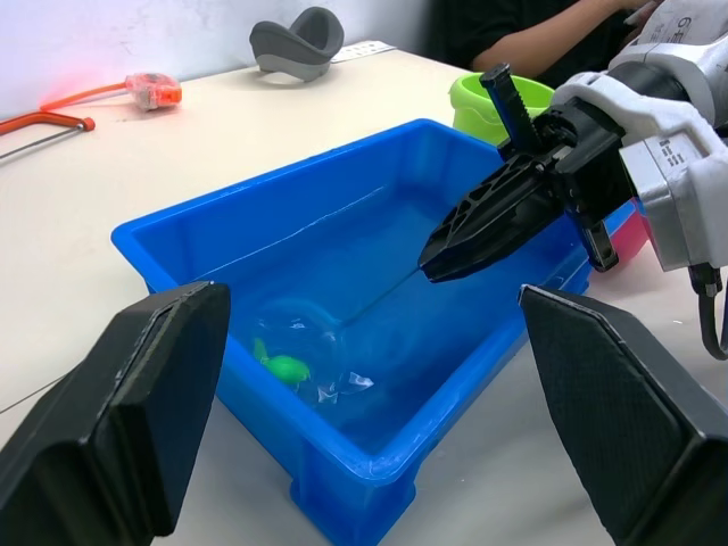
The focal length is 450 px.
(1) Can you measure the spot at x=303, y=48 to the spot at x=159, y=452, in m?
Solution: 0.693 meters
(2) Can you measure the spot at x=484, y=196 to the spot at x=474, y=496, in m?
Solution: 0.151 meters
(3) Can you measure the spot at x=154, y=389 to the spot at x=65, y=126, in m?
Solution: 0.590 meters
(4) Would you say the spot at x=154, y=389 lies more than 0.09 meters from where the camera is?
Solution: no
